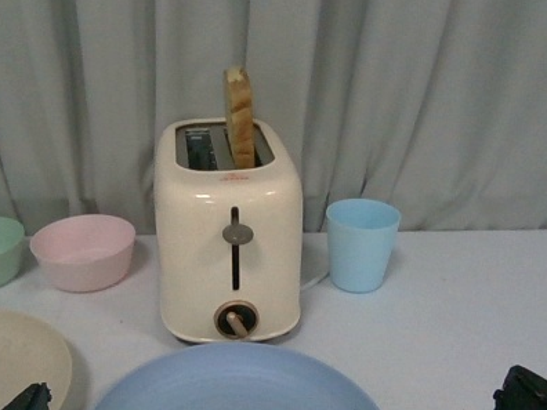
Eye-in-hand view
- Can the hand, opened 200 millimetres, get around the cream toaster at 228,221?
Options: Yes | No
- Yes
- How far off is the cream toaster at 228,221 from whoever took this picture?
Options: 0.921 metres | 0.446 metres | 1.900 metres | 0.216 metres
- 0.446 metres
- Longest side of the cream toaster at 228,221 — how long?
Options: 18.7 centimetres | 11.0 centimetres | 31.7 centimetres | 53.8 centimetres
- 18.7 centimetres
